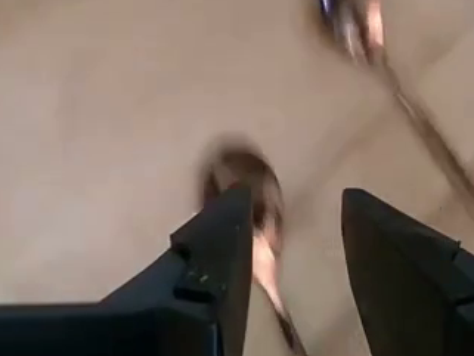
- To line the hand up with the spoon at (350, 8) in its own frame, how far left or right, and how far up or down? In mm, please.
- 38 mm to the right; 30 mm up
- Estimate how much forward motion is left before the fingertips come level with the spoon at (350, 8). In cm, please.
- roughly 15.1 cm
